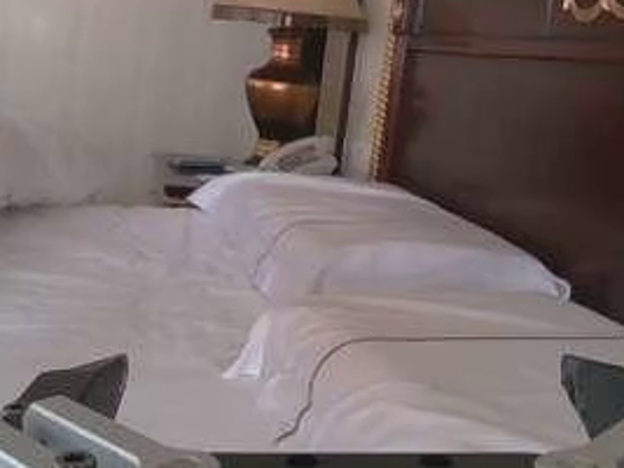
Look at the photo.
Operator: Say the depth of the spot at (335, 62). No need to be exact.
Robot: around 2.8 meters
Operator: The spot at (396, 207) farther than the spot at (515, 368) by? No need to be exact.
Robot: around 0.8 meters
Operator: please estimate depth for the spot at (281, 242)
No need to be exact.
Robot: around 1.4 meters
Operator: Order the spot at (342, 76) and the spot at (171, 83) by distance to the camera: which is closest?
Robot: the spot at (342, 76)
